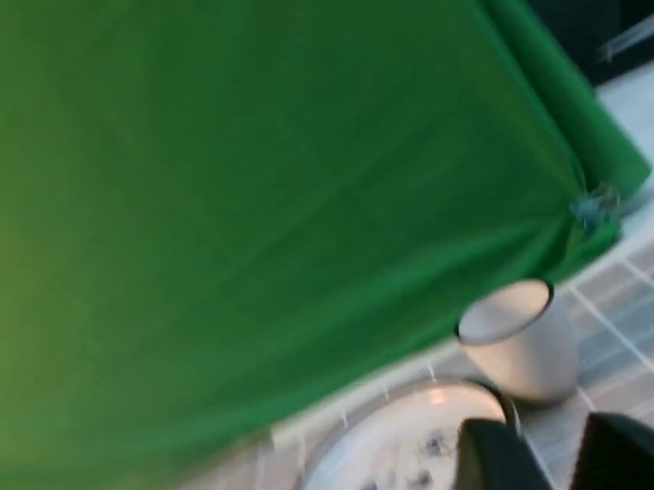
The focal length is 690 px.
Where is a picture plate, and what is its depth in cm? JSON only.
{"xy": [389, 465], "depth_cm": 54.3}
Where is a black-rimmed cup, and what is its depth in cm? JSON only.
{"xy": [520, 342], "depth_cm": 47.7}
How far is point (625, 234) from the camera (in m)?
0.643
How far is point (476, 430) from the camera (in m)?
0.103
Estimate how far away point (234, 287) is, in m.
0.693
